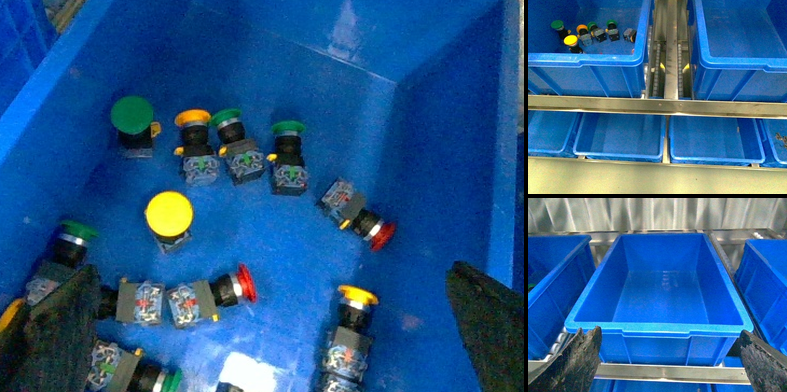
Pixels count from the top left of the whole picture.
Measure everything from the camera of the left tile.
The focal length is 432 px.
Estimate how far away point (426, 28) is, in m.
0.453
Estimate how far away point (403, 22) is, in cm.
45.9
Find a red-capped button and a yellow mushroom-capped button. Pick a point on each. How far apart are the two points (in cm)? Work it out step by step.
Red-capped button: pixel (247, 282), depth ≈ 35.9 cm
Yellow mushroom-capped button: pixel (168, 214), depth ≈ 33.9 cm
Difference across the image ≈ 8.6 cm
Depth difference = 35.9 − 33.9 = 2.0 cm
Straight-line distance = √(difference across the image² + depth difference²) = √(8.6² + 2.0²) = 8.8 cm
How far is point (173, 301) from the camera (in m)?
0.341
